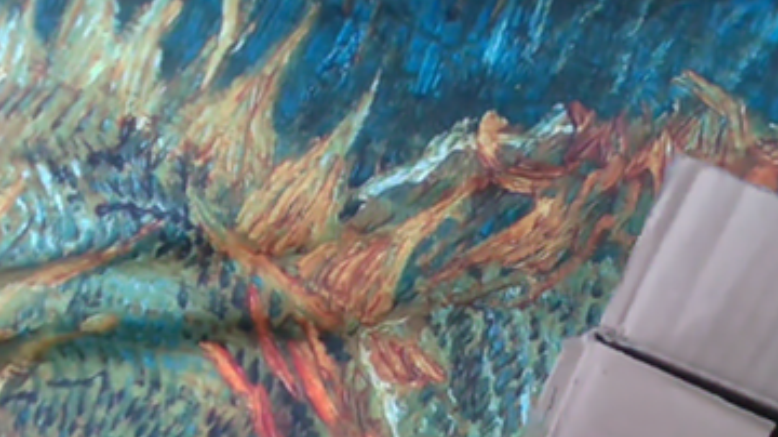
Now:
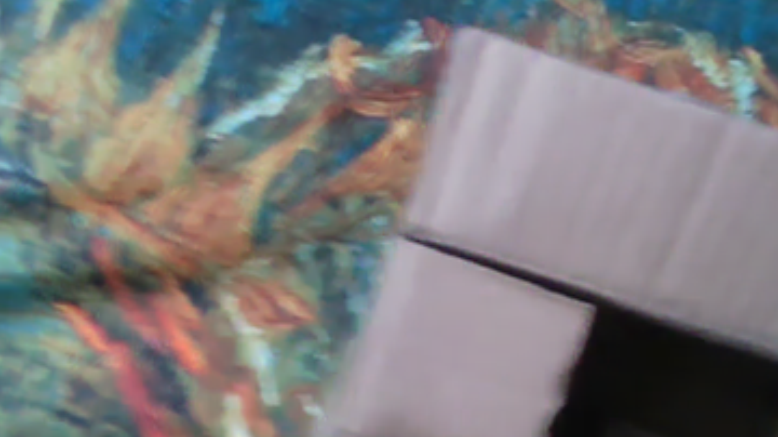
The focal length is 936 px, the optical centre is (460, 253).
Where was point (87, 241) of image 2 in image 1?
[240, 288]
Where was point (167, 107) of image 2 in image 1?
[319, 164]
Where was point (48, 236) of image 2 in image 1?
[203, 280]
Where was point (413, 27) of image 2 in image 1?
[560, 109]
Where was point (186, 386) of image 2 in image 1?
[319, 432]
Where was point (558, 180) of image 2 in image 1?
[758, 305]
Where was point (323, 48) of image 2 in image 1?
[471, 122]
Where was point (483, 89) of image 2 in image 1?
[696, 215]
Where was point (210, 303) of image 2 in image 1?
[347, 356]
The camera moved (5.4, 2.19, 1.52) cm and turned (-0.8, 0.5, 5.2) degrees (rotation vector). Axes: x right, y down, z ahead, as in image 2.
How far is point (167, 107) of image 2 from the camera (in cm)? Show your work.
In image 1: (319, 164)
Lens distortion: small
With the camera's turn undone = (319, 164) rotated by (0.8, -0.5, -5.2) degrees = (302, 164)
Disparity in x = 302 - 167 = 135 px
Pixels from centre = 302 - 460 = -158 px
Depth = (focal length * move right - pixels from centre * move ahead) / disparity = (936 * 5.4 - (-158) * 1.52) / 135 = (5054.4 - (-240.16)) / 135 = 5294.56 / 135 = 39.2 cm
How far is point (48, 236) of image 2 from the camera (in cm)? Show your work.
In image 1: (203, 280)
Lens distortion: small
With the camera's turn undone = (203, 280) rotated by (0.8, -0.5, -5.2) degrees = (197, 291)
Disparity in x = 197 - 48 = 149 px
Pixels from centre = 197 - 460 = -263 px
Depth = (focal length * move right - pixels from centre * move ahead) / disparity = (936 * 5.4 - (-263) * 1.52) / 149 = (5054.4 - (-399.76)) / 149 = 5454.16 / 149 = 36.6 cm
